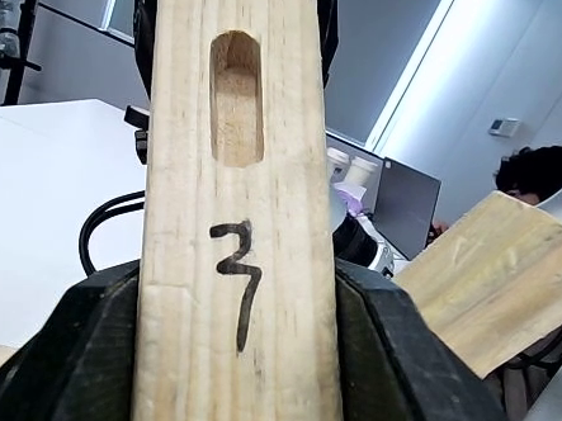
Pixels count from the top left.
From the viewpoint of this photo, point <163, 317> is 74 millimetres away.
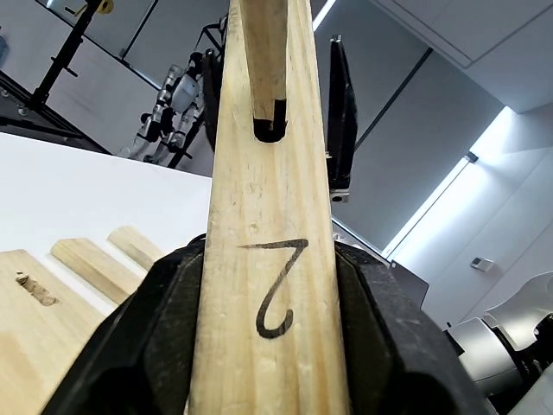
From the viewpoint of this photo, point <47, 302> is 218 millimetres away.
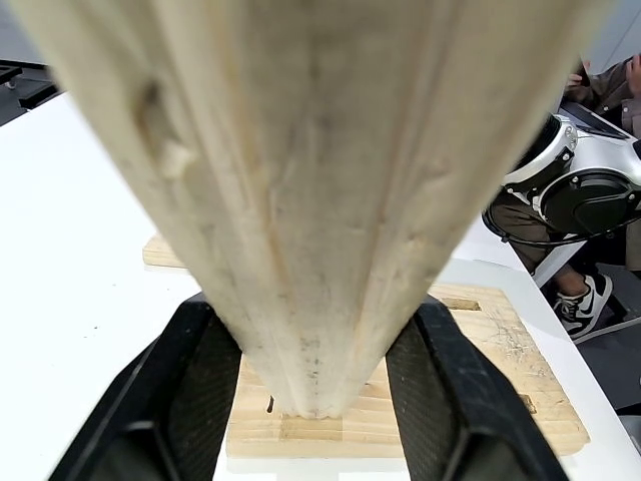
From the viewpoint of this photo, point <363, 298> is 57 millimetres away.
